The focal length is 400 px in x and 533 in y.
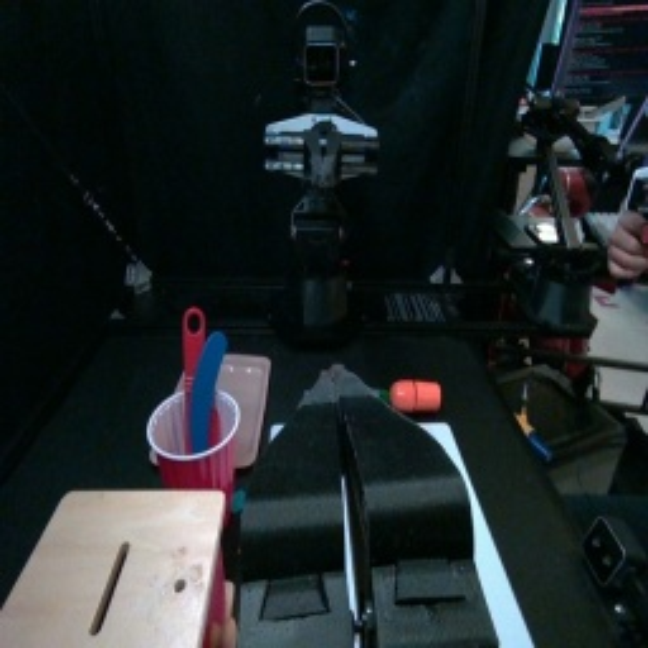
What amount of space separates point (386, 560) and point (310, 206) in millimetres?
587

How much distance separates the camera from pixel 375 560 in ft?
0.239

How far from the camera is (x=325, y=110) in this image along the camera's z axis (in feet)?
1.842

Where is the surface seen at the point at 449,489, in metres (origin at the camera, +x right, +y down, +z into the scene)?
(0.023, 0.023, 0.074)

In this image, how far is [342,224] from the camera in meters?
0.652

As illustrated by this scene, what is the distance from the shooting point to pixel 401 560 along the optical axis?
71 millimetres

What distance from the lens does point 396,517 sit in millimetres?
72

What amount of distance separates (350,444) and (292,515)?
1.13 inches

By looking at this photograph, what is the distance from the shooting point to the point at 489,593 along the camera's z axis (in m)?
0.068

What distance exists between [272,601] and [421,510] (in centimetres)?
2.9

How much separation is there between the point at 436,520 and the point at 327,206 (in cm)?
58.7

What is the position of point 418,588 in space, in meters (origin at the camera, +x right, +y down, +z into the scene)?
(0.016, 0.034, 0.069)

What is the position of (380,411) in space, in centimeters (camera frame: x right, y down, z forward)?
(1.5, 1.7, 10.7)

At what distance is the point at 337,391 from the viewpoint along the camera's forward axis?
0.125 metres

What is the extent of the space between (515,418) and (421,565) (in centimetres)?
57.0

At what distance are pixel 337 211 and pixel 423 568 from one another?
23.56 inches

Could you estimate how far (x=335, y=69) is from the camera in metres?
0.539

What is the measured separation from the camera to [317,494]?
0.076 metres
